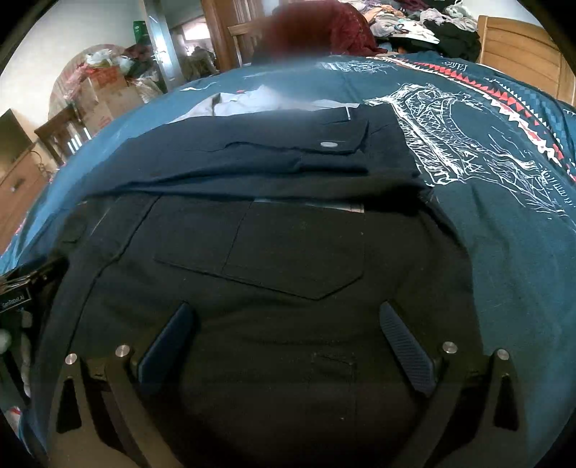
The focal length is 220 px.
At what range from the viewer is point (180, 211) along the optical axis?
16.1 centimetres

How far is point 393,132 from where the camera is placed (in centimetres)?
18.8

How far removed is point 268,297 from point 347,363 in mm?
50

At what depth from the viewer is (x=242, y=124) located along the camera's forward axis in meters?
0.256

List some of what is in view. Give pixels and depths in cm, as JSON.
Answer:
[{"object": "trousers", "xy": [288, 252], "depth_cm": 12.3}]

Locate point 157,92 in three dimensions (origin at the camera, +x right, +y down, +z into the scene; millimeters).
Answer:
(-1241, -1427, 1496)

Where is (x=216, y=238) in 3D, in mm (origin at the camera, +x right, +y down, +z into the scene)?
(-45, -2, 138)

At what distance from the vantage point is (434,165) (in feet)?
0.522

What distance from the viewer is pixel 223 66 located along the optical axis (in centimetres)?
141.1

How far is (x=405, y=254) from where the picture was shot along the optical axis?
110 millimetres

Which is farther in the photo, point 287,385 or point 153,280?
point 153,280

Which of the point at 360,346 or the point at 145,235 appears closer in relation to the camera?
the point at 360,346

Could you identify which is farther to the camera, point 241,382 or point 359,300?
point 359,300

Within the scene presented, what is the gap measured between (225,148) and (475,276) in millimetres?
244

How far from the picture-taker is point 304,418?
0.198 ft

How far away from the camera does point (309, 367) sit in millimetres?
81

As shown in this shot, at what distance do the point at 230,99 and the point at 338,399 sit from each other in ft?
1.539

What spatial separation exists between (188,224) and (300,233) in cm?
8.2
